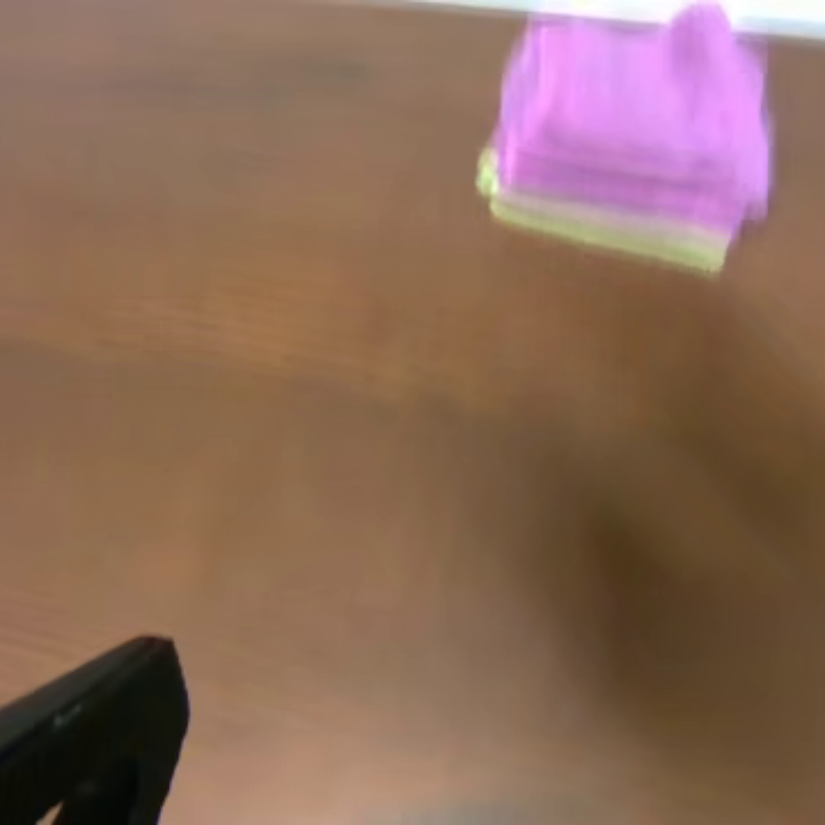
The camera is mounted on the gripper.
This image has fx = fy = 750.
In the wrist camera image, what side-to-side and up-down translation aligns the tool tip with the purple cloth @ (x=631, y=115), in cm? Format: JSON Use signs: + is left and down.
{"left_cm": -7.0, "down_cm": -3.6}

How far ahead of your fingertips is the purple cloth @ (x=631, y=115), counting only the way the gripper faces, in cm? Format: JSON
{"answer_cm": 42.3}

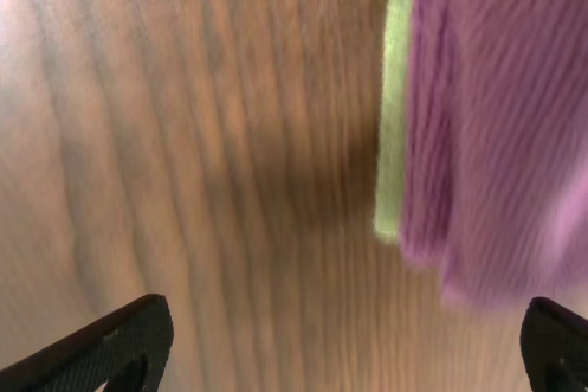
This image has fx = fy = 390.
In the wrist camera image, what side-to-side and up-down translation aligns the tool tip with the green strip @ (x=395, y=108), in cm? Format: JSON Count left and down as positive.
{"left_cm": -2.1, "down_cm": -3.3}

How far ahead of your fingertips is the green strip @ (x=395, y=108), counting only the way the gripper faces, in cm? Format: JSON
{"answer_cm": 7.1}

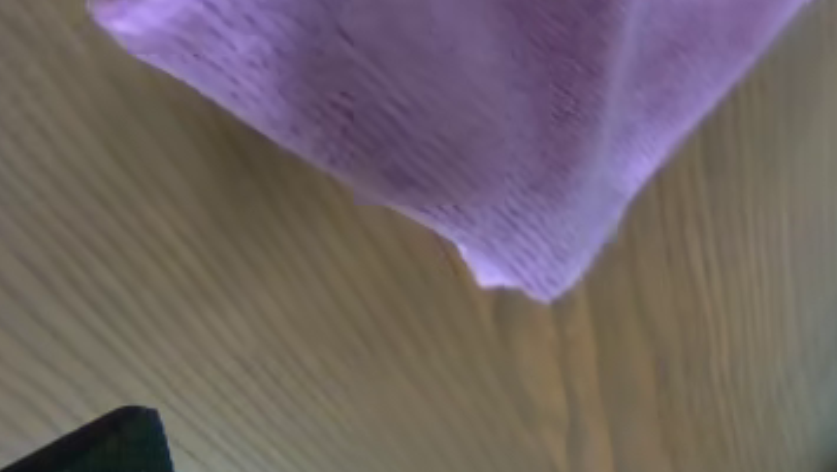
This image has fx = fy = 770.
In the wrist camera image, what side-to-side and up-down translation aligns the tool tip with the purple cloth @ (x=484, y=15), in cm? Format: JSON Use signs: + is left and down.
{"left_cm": 0.5, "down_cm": -3.3}

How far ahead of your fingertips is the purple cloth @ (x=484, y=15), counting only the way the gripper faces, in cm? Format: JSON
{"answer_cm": 8.5}

